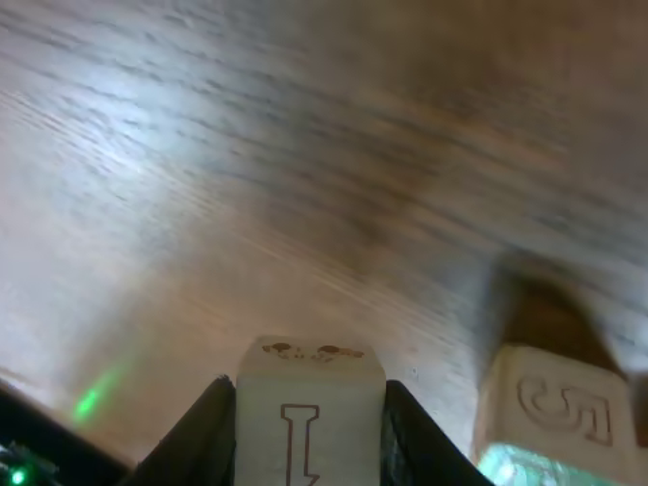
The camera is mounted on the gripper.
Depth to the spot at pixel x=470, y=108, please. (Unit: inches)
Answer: roughly 3.4 inches
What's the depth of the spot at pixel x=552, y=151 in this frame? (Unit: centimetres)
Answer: roughly 8.6 centimetres
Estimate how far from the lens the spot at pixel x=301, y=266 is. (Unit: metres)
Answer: roughly 0.130 metres
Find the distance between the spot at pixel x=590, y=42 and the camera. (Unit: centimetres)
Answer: roughly 7.4 centimetres
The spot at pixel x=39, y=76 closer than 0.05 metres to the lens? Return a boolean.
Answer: false
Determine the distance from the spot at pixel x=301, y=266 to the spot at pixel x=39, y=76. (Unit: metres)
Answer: roughly 0.096 metres
